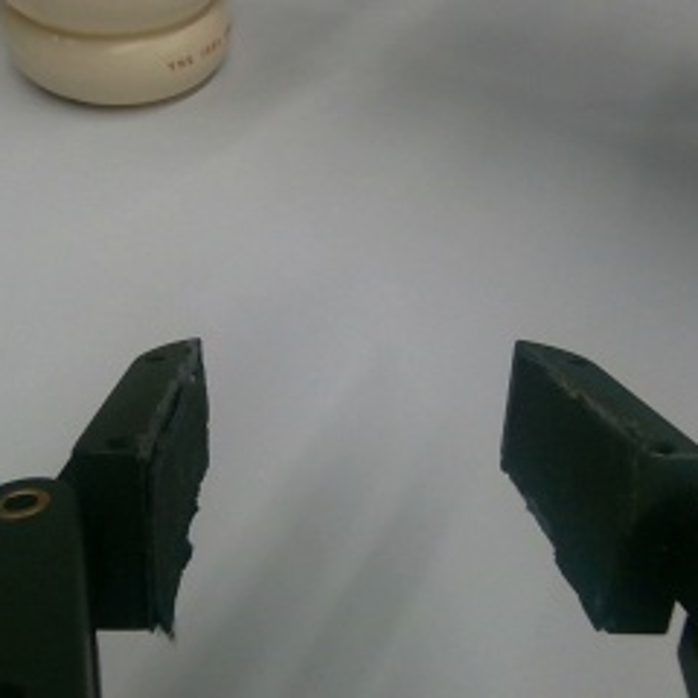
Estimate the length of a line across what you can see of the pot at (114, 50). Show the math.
True size: about 9.2 cm
Edge pixels: (10, 53), (225, 53)
Size in pixels = 225 - 10 = 215 px
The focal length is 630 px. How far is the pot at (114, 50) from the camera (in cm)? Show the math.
Distance = focal length * true size / size in pixels = 630 * 9.2 / 215 = 27.0 cm
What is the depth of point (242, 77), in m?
0.304
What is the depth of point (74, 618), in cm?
5.3
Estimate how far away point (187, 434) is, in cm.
8.9
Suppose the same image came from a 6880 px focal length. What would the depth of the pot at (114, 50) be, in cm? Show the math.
Distance = focal length * true size / size in pixels = 6880 * 9.2 / 215 = 294.4 cm
